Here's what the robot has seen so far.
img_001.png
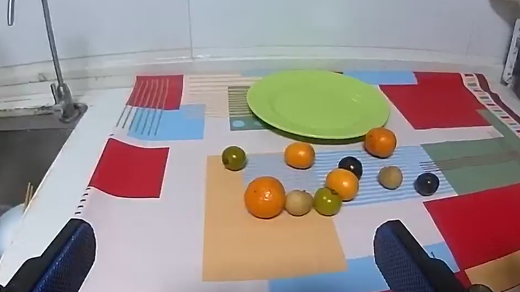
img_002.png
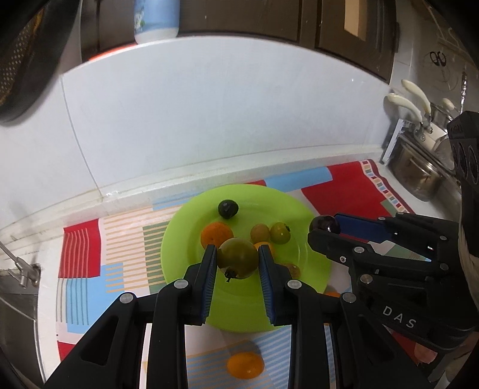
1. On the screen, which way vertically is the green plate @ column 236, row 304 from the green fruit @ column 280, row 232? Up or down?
down
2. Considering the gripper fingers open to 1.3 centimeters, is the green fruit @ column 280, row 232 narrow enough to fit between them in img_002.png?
no
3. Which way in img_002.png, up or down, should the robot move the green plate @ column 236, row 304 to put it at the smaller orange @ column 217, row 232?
up
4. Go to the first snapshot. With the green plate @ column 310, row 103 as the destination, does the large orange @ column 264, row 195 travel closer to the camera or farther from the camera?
farther
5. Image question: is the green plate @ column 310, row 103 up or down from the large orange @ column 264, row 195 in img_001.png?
up
